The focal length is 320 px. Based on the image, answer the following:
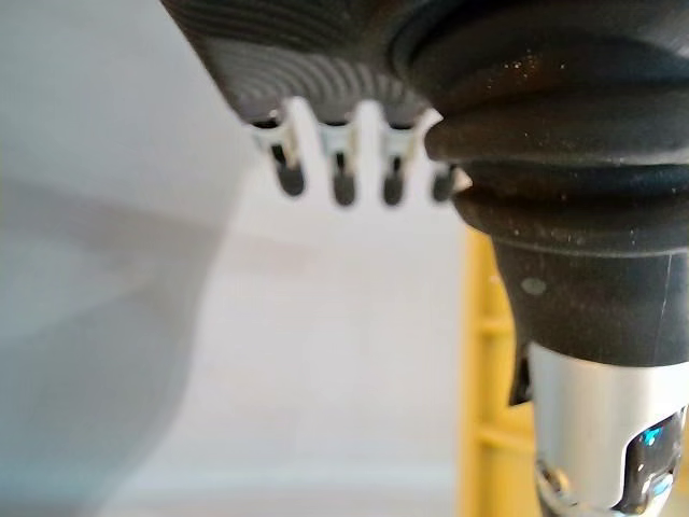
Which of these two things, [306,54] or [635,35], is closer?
[635,35]

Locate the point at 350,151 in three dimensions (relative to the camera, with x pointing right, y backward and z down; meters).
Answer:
(-0.002, -0.149, -0.054)

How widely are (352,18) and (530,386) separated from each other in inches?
3.54

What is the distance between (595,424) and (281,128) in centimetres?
13.6

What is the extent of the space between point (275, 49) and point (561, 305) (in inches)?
3.40

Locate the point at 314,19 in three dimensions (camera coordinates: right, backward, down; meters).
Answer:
(-0.008, -0.069, -0.053)

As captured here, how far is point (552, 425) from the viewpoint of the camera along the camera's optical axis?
2.69 inches

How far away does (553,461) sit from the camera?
6.9 cm

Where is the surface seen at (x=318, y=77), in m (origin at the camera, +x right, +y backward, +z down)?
(-0.010, -0.089, -0.053)

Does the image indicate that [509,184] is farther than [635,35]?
Yes

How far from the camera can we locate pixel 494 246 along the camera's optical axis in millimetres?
75

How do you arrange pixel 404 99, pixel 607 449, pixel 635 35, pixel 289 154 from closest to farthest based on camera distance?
pixel 635 35 → pixel 607 449 → pixel 404 99 → pixel 289 154

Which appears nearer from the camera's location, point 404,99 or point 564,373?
point 564,373

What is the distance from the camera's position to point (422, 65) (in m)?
0.064

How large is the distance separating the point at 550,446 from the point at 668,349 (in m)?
0.030

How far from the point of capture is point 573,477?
0.219 ft

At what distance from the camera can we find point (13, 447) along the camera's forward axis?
20.5 centimetres

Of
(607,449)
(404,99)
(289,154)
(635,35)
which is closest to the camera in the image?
(635,35)

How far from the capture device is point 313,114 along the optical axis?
4.56 inches

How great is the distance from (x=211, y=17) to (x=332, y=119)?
0.049 m

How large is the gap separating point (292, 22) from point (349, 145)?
2.91 inches

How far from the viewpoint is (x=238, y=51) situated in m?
0.081

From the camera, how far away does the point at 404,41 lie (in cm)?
6.2
